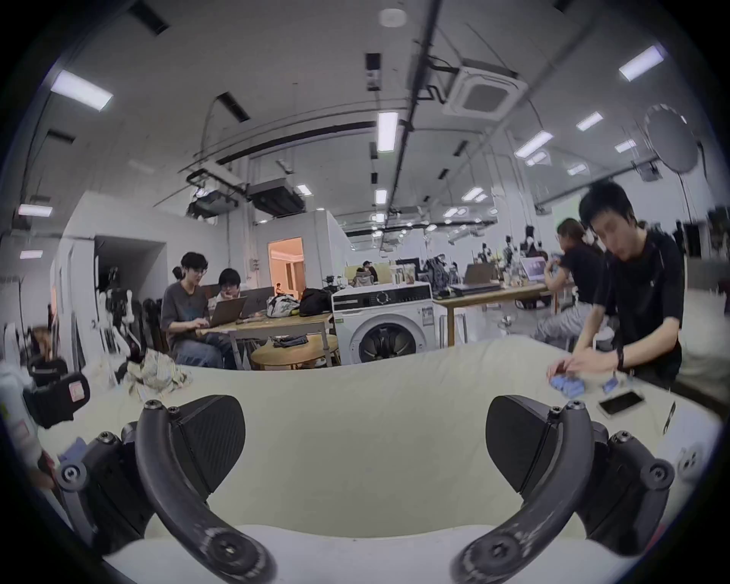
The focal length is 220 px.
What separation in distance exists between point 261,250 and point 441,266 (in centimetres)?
574.8

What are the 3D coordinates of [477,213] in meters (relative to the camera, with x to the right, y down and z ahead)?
(4.331, -3.037, 7.266)

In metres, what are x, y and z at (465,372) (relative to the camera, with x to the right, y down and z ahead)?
(0.332, 0.266, 0.636)

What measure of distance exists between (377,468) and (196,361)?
1514 mm

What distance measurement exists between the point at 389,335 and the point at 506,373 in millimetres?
764

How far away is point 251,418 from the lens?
49.7 cm

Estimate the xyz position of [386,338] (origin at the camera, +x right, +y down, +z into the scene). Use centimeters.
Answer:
(13.1, 27.6, 126.7)

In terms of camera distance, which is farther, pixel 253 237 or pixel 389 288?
pixel 253 237

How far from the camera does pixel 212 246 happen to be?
4885 millimetres

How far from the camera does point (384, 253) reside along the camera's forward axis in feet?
26.286

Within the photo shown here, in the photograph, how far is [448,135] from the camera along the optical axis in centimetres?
520.5

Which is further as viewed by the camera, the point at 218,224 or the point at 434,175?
the point at 434,175

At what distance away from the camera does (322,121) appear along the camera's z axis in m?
3.994

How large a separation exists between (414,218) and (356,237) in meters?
2.444

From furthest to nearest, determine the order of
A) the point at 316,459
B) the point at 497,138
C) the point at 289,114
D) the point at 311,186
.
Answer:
the point at 311,186 > the point at 497,138 > the point at 289,114 > the point at 316,459

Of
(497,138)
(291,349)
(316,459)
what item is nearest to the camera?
(316,459)

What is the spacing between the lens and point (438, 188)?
7.973 m

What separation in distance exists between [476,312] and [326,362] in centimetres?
335.0

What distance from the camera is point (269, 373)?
0.860m

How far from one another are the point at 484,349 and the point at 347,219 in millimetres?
7865

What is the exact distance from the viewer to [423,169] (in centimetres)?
735.9

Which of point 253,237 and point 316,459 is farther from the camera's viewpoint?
point 253,237

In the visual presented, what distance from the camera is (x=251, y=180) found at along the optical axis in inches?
201.12
